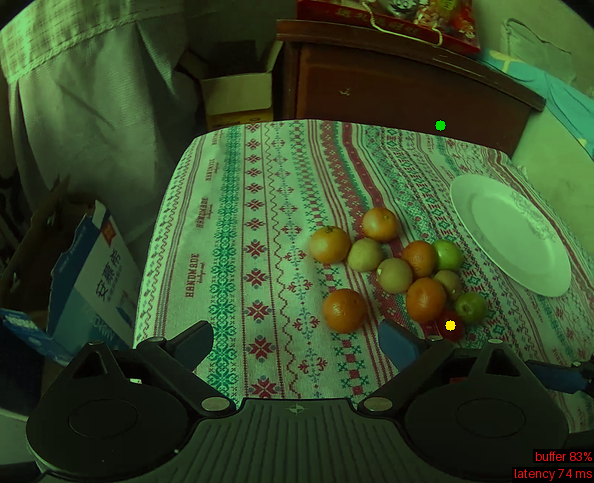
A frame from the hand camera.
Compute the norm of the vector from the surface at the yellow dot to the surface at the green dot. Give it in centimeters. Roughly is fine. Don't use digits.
Thirty-five centimetres.

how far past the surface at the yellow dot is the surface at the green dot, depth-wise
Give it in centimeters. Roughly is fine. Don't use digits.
Nineteen centimetres.

